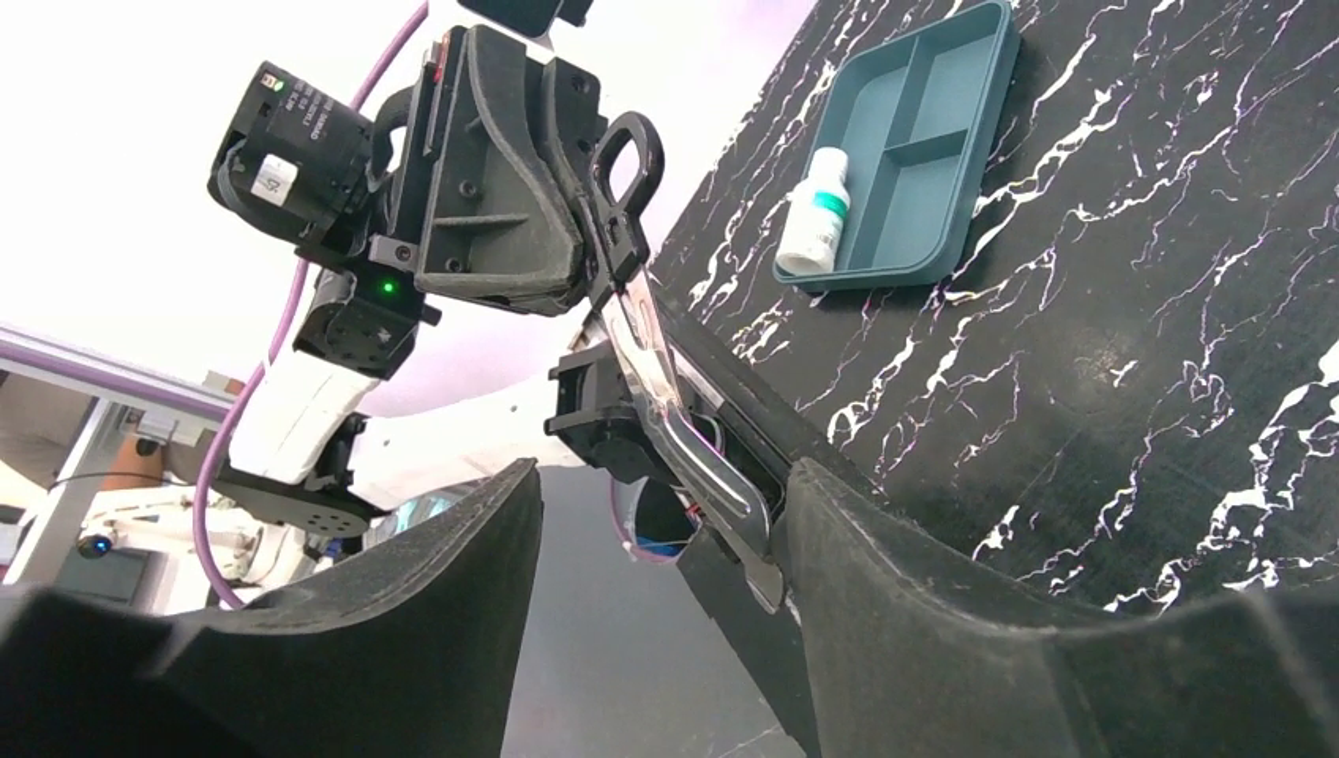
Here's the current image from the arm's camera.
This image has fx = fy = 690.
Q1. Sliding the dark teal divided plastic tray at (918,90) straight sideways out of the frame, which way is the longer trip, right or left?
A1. left

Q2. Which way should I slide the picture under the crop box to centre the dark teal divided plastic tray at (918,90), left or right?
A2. left

